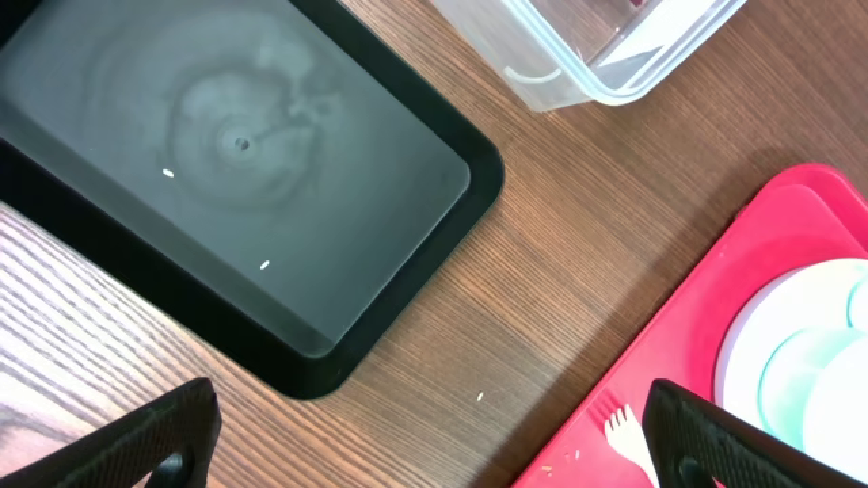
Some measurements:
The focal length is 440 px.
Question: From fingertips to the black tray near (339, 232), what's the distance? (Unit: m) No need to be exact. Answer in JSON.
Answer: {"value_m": 0.20}

